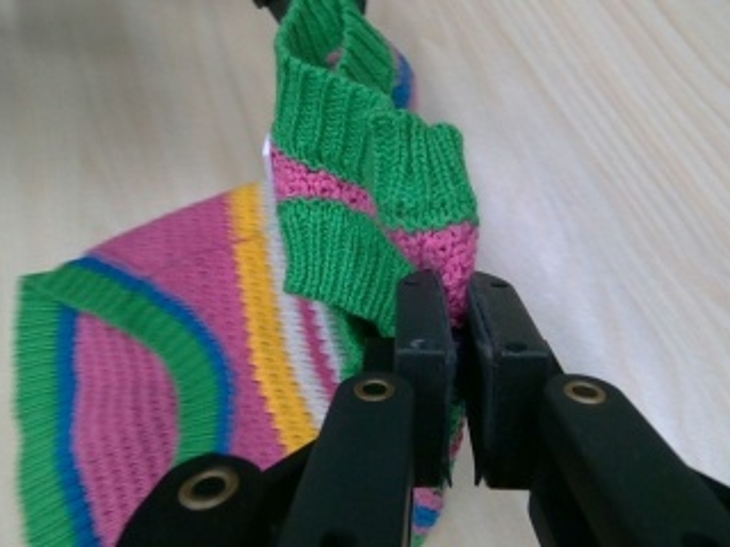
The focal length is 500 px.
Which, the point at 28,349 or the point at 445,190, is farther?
the point at 28,349

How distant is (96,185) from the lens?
246 millimetres

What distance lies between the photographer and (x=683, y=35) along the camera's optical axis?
0.233m

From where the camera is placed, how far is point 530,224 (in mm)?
208

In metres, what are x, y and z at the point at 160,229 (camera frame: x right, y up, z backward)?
(-0.087, 0.019, -0.220)

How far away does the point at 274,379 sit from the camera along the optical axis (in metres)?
0.193

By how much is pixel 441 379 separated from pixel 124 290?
0.595ft

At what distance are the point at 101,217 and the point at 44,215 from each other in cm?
2.9

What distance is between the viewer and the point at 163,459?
0.188 metres

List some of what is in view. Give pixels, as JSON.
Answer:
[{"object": "rib", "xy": [375, 172]}]

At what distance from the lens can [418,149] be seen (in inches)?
3.86

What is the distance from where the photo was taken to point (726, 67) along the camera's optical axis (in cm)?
22.3

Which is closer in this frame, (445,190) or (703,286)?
(445,190)

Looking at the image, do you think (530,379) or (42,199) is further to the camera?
(42,199)

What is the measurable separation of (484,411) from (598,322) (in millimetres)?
135

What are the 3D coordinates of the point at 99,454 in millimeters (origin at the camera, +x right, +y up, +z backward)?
(-100, -68, -194)

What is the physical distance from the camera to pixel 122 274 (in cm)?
21.9

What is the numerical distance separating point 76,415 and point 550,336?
18.8cm
